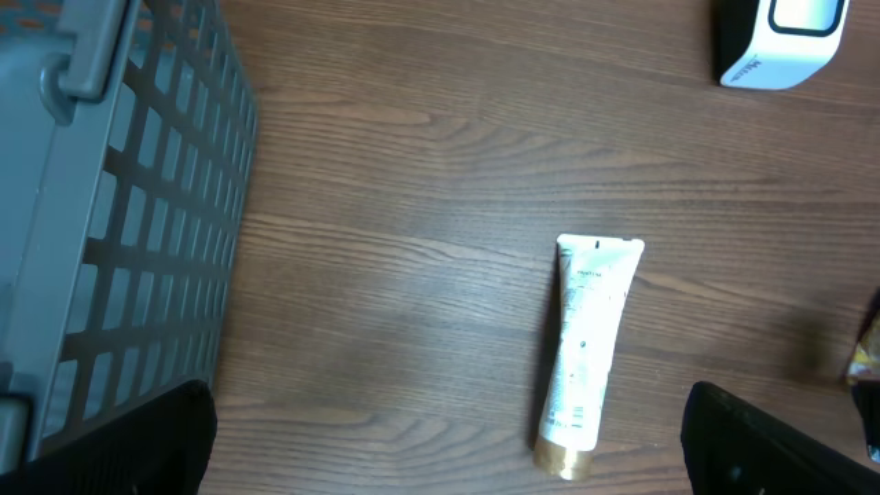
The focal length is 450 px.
With respect to the gripper, is the tube located on the left or on the right?
=> right
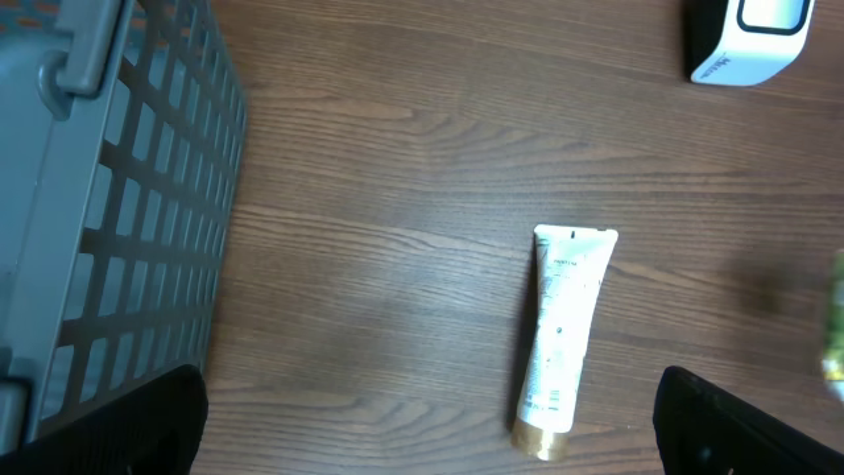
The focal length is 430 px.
With respect to the gripper, is the tube near (x=572, y=248) located on the left or on the right?
=> right
